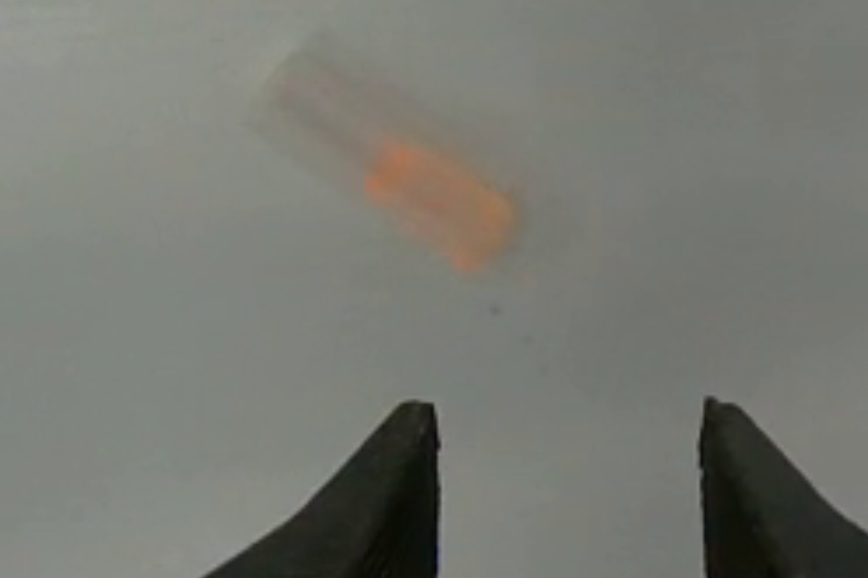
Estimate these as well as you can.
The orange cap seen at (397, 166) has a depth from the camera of 0.197 m.
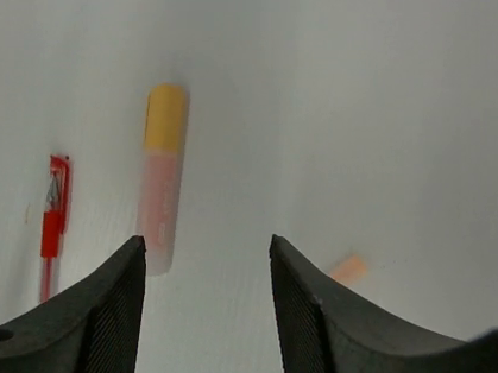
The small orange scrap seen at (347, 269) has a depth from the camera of 0.282 m.
